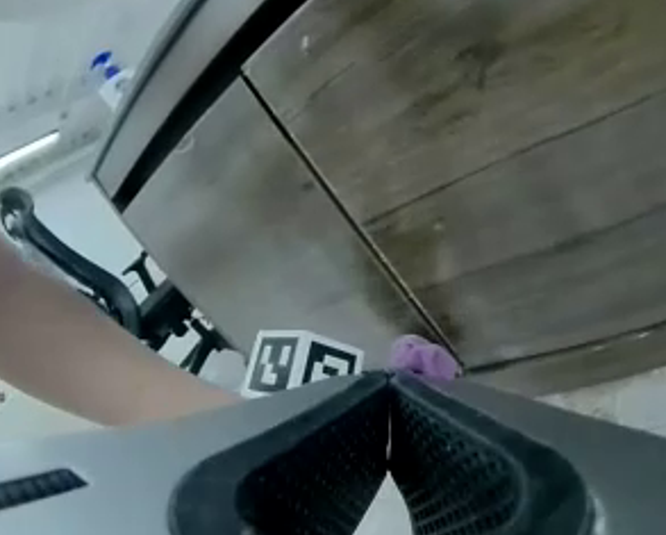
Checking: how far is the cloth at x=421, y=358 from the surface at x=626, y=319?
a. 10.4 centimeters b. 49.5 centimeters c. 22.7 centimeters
c. 22.7 centimeters
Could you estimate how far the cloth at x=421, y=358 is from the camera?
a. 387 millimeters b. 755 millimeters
a. 387 millimeters
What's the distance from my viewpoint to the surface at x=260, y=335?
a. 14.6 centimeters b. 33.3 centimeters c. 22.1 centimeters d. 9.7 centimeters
b. 33.3 centimeters
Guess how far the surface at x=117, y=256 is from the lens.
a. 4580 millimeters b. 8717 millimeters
a. 4580 millimeters
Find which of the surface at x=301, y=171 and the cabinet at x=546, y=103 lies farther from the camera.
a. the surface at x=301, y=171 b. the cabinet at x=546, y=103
a. the surface at x=301, y=171
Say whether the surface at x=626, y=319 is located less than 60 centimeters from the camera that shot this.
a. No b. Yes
b. Yes
